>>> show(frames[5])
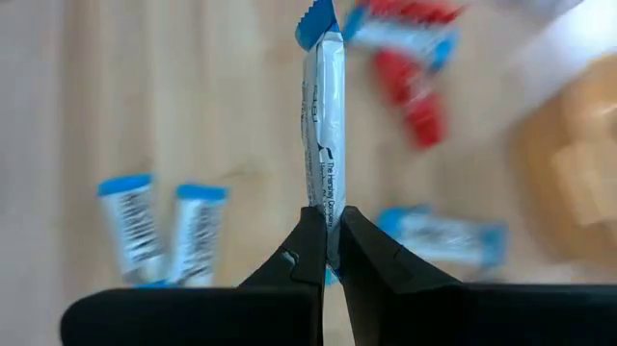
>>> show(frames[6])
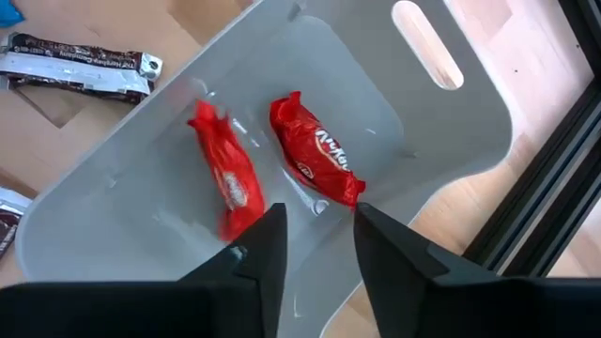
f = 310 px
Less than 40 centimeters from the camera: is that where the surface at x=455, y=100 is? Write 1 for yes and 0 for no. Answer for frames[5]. 1
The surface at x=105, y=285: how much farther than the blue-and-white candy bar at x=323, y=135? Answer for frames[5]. approximately 12.7 centimeters
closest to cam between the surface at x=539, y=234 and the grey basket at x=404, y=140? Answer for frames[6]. the grey basket at x=404, y=140
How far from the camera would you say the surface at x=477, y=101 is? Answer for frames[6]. approximately 16.4 centimeters
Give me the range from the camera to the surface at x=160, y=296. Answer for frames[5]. approximately 3.5 centimeters
